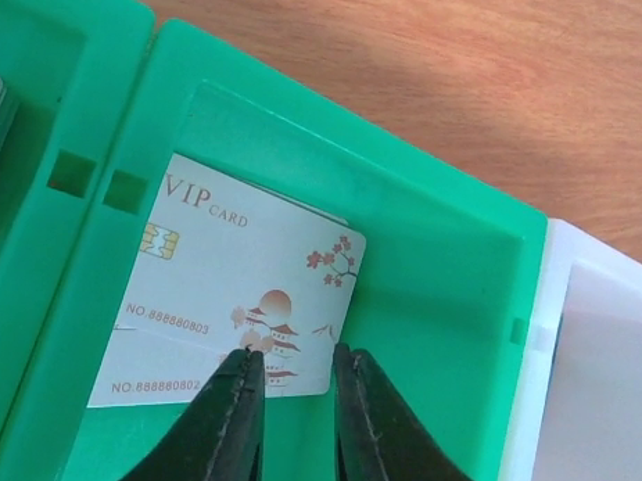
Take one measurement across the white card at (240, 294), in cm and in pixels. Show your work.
Real size ≈ 5.5 cm
Endpoints: (217, 352), (281, 198)
Apparent size = sqrt((281 - 217)^2 + (352 - 198)^2) = 167 px
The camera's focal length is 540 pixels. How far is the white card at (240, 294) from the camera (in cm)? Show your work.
Depth = focal length * real size / apparent size = 540 * 5.5 / 167 = 17.8 cm
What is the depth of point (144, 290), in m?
0.164
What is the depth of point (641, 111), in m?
0.323
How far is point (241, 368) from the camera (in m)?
0.085
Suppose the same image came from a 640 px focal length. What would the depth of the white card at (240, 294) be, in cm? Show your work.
Depth = focal length * real size / apparent size = 640 * 5.5 / 167 = 21.1 cm
